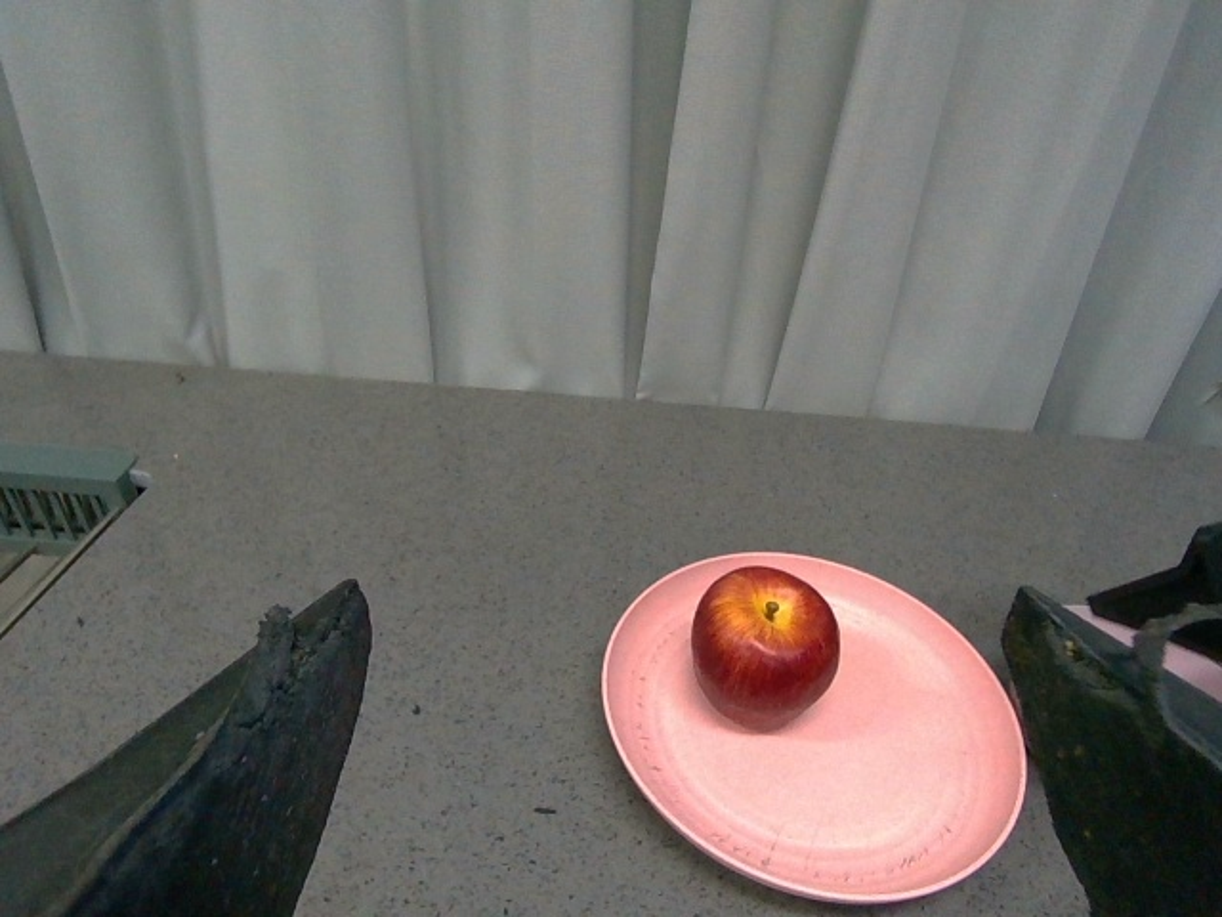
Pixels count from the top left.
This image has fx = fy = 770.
Looking at the apple at (764, 648), how wide is it (mm)? No need to be exact.
Answer: 80
The apple at (764, 648) is how far from the camera (mm)? No need to be exact.
Answer: 385
Compute the norm of the vector from the apple at (764, 648) to the plate at (860, 767). Report lengths in mm. No need to be exact.
Answer: 91
